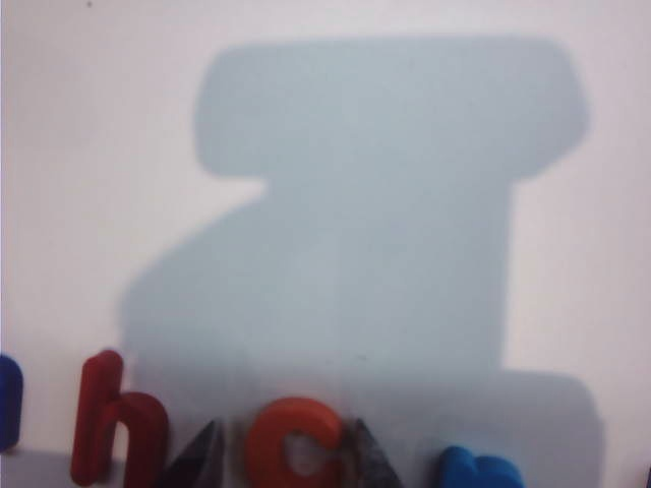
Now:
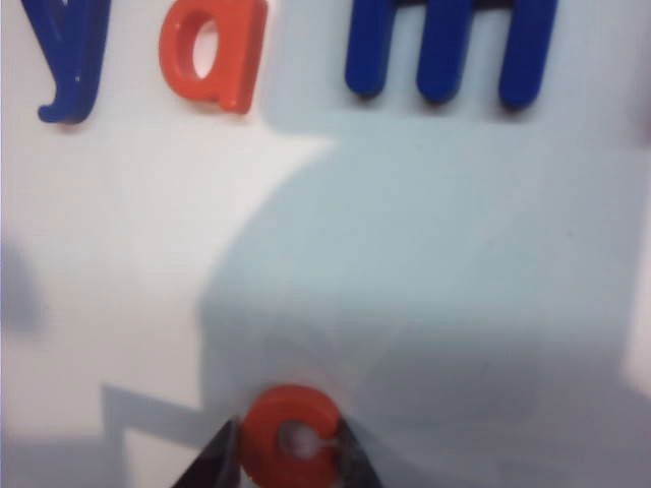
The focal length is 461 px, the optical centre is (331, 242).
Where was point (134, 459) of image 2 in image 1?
out of view
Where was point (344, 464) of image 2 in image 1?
on the gripper
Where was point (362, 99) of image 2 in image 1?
out of view
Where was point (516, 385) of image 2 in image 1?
out of view
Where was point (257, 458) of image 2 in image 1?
moved
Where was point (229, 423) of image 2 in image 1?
on the gripper
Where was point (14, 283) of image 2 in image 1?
out of view
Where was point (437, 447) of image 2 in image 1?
out of view
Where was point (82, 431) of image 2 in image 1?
out of view
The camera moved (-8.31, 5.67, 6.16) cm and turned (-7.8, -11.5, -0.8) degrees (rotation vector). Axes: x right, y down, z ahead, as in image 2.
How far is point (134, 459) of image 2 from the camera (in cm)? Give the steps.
Match in image 1: out of view, so can't triangulate
Depth by eye ≈ 12.1 cm
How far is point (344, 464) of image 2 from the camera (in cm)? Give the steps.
Match in image 1: it moves with the camera, so can't triangulate
Depth by eye ≈ 8.2 cm
